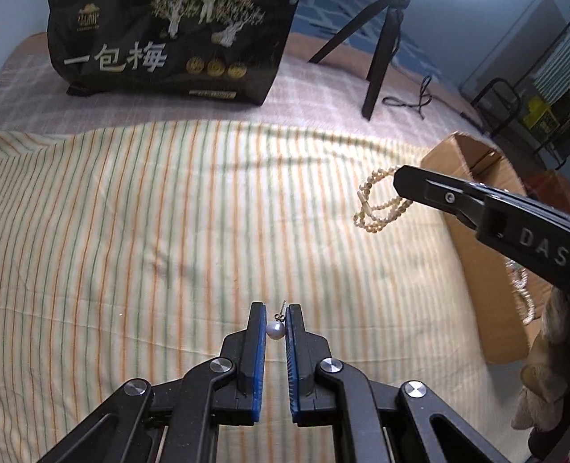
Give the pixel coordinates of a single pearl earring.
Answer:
[275, 330]

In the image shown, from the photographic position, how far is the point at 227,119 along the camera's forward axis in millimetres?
245

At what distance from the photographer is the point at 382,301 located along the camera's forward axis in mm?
208

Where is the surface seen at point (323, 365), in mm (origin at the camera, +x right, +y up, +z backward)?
(12, -38, -72)

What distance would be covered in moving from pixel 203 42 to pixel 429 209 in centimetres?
28.4

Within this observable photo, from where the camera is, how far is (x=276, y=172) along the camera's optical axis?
230 mm

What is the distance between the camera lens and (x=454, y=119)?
43.9 cm

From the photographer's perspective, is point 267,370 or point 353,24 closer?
point 267,370

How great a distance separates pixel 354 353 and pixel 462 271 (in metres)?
0.167

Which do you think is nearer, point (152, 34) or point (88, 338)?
point (88, 338)

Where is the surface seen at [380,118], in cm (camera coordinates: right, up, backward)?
(12.9, 15.2, -33.3)

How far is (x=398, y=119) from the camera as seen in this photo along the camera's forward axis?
1.146 feet

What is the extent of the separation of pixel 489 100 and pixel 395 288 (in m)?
2.525

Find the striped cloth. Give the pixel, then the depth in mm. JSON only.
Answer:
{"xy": [138, 237], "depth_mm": 171}

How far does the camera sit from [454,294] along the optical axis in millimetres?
236

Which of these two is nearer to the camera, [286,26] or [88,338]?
[88,338]

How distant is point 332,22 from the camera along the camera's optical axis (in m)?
0.545

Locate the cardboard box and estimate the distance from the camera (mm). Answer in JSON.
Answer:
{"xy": [482, 251], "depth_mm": 224}

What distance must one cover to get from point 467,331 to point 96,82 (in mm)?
456

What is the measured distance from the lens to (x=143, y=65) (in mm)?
199
